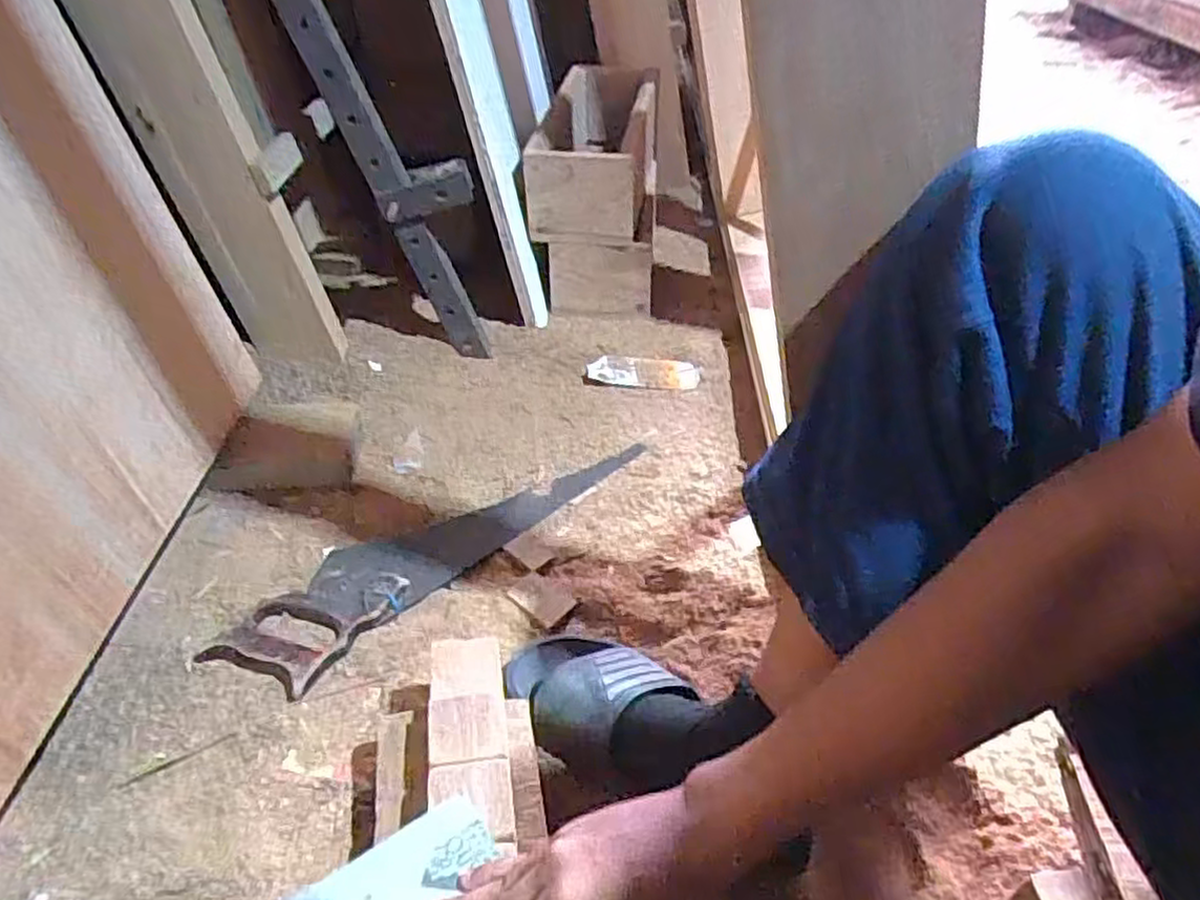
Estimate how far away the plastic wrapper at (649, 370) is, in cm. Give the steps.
Opposite edges: (585, 369), (700, 377)
True size ≈ 16.0 cm
Size in pixels = √((700 - 585)² + (377 - 369)²) = 115 px
Focal length ≈ 760 px
Depth = focal length × true size / size in pixels = 760 × 16.0 / 115 = 105.7 cm
